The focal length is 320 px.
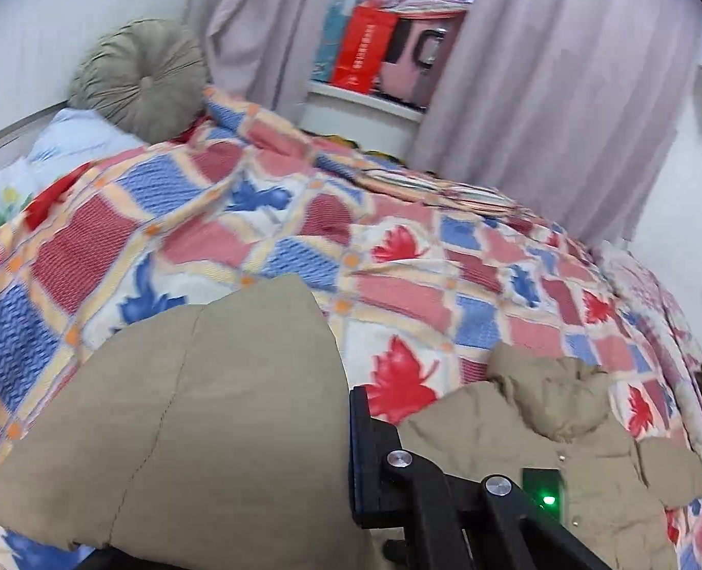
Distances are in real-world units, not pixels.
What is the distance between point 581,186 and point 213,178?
1155 mm

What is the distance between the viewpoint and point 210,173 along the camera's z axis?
43.2cm

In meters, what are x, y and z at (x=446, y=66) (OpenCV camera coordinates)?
(0.268, -0.619, 0.704)

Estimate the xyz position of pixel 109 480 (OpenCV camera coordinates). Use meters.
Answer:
(-0.088, 0.069, 0.073)

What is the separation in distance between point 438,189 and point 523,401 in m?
0.531

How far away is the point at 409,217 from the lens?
609 millimetres

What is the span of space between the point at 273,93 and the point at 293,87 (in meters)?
0.064

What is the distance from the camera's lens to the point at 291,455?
0.089 m

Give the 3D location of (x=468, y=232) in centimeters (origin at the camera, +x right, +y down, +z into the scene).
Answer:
(26.1, -12.0, 66.5)

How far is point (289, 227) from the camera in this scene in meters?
0.471

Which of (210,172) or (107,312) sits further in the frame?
(210,172)

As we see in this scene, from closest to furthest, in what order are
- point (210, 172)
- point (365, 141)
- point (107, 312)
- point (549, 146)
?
point (107, 312) → point (210, 172) → point (549, 146) → point (365, 141)

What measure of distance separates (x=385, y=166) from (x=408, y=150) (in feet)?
1.207

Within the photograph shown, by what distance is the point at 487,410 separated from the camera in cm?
31.6

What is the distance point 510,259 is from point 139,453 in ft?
2.311

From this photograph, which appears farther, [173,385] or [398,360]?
[398,360]

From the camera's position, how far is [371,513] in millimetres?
59

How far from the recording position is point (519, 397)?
0.338 m

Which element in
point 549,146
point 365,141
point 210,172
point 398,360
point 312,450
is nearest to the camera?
point 312,450

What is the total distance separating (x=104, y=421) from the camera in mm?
86

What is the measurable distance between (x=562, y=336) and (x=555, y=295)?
5.12 inches

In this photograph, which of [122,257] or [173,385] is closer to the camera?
[173,385]

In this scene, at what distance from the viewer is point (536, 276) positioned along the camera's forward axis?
63.2 cm
